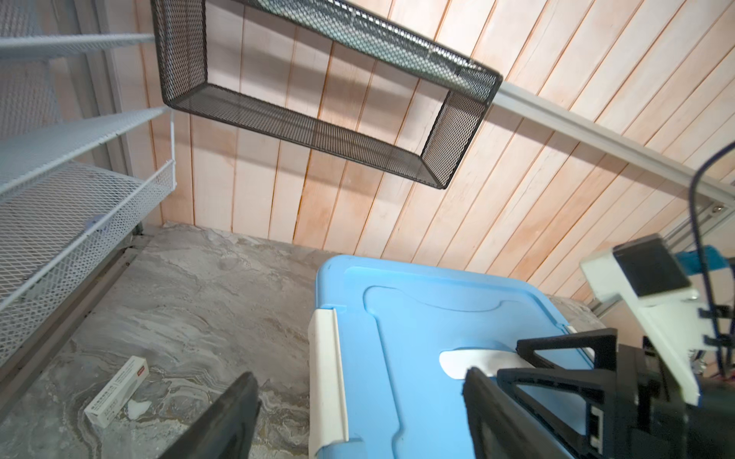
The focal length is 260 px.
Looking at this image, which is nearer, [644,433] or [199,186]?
[644,433]

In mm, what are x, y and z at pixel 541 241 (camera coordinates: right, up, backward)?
(447, -12, -633)

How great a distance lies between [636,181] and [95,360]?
3.218ft

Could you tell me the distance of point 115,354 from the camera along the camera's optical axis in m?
0.31

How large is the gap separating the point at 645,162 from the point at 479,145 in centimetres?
30.8

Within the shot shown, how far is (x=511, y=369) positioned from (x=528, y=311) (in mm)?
143

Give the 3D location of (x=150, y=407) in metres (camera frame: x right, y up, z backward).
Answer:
(-0.231, -0.176, -0.282)

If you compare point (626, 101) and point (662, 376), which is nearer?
point (662, 376)

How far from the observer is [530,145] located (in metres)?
0.49

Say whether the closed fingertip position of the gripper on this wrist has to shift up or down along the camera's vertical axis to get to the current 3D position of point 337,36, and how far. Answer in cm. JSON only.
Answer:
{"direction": "up", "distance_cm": 23.4}

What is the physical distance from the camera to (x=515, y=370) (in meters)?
0.22

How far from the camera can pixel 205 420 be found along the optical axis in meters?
0.07

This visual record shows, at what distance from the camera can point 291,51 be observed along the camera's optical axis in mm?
369

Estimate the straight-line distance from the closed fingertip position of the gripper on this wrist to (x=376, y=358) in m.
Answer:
0.13

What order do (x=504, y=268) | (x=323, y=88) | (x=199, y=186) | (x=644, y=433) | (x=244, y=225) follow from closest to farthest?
(x=644, y=433), (x=323, y=88), (x=199, y=186), (x=244, y=225), (x=504, y=268)

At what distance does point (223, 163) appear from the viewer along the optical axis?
44.4cm

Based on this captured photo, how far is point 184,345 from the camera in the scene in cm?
33.8

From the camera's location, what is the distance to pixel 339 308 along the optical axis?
235 mm

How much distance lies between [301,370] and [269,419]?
0.07 meters

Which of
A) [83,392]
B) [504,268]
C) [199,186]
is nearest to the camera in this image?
[83,392]

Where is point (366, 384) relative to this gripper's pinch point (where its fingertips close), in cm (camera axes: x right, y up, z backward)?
(0.5, -5.3, -10.0)

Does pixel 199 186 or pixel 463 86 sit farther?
pixel 199 186

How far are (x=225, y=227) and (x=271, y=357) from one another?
27.2 cm

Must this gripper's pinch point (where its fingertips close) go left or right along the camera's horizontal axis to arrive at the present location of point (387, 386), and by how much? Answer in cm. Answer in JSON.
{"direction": "right", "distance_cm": 2.2}

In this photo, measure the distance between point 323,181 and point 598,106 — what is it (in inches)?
20.30

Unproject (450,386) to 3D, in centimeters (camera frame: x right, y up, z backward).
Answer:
(7.6, -11.7, -21.4)

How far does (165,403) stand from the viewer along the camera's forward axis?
0.29 meters
